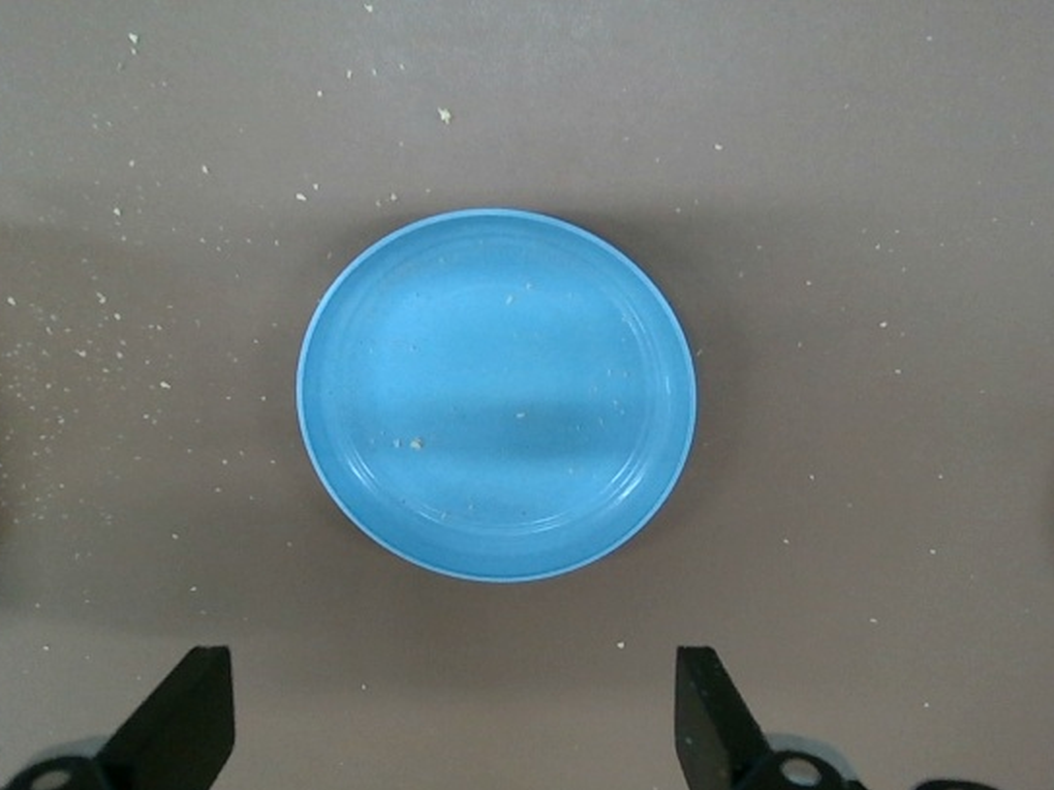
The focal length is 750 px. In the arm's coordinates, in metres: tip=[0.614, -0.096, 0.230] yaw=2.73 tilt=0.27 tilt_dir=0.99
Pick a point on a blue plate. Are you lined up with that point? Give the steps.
Blue plate: at (495, 380)
Going straight down, the gripper lands at: (504, 342)
Offset right in the image ≈ -0.005 m
Offset up in the image ≈ -0.021 m
Image right, in the arm's axes = (cos(yaw), sin(yaw)) = (cos(2.73), sin(2.73)) = (-0.916, 0.400)
Image up, in the arm's axes = (-sin(yaw), cos(yaw)) = (-0.400, -0.916)
Move = offset right × image right + offset up × image up = -0.005 × (-0.916, 0.400) + (-0.021) × (-0.400, -0.916) = (0.013, 0.017) m
Goal = tip + move = (0.614, -0.096) + (0.013, 0.017) = (0.627, -0.079) m
Distance to move = √(0.013² + 0.017²) = 0.021 m
Lined up (within 0.02 m)? 0.021 ≥ 0.02, so no
